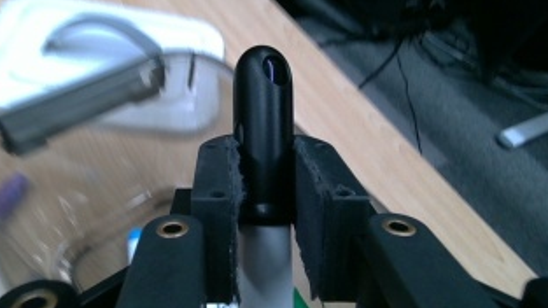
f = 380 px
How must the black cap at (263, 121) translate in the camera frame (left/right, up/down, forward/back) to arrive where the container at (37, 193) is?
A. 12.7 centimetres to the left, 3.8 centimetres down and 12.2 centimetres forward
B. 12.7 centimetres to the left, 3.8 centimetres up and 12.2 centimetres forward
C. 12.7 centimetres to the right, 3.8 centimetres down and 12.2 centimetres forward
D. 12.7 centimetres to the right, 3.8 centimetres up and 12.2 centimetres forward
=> A. 12.7 centimetres to the left, 3.8 centimetres down and 12.2 centimetres forward
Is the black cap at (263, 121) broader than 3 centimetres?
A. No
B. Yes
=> A. No
